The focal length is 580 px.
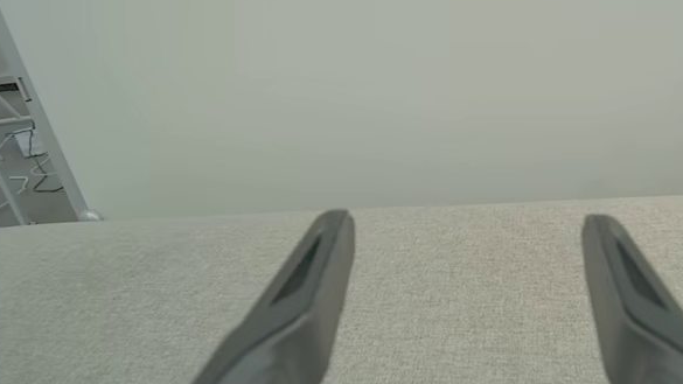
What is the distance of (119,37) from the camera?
78.9 centimetres

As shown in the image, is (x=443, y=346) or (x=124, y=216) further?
(x=124, y=216)

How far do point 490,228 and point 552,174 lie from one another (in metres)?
0.27

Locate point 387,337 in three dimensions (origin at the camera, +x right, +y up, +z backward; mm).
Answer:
(27, -85, -340)

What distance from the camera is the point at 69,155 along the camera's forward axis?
0.92 m

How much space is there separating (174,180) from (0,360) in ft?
1.59

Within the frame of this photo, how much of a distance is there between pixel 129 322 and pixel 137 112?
48.9cm

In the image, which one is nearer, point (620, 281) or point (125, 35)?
point (620, 281)

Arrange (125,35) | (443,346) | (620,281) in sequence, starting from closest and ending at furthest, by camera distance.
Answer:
1. (620,281)
2. (443,346)
3. (125,35)

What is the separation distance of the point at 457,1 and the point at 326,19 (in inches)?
6.13

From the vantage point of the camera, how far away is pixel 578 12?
57.5 cm

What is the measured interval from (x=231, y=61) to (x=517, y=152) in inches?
14.70

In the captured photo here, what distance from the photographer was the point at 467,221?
0.47 metres

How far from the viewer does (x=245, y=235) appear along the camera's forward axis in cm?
51.2

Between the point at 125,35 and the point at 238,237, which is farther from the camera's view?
the point at 125,35

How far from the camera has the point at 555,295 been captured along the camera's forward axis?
0.34 metres

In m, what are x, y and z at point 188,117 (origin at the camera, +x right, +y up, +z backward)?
(-0.200, 0.101, -0.815)

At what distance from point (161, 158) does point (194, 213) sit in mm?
92

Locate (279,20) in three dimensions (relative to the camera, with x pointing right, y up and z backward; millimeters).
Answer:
(-71, 203, -699)

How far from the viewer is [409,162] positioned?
73.0 centimetres

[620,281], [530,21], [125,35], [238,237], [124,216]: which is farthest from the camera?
[124,216]

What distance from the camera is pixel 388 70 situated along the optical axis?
2.236 feet

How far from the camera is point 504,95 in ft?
2.12
